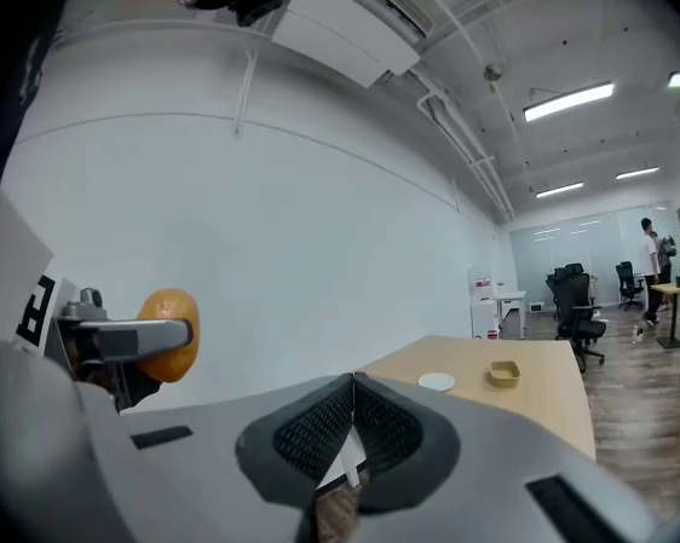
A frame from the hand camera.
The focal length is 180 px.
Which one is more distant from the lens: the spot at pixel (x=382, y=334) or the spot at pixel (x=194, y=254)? the spot at pixel (x=382, y=334)
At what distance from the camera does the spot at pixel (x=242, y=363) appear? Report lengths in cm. approximately 62.1cm
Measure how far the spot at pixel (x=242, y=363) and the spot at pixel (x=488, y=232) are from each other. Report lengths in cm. approximately 429.4cm
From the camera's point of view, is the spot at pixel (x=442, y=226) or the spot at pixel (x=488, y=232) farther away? the spot at pixel (x=488, y=232)
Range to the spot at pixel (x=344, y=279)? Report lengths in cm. approximately 92.9cm
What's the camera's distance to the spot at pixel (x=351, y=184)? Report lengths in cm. approximately 105.0cm
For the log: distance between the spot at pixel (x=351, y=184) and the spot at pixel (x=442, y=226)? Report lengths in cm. approximately 116.1cm
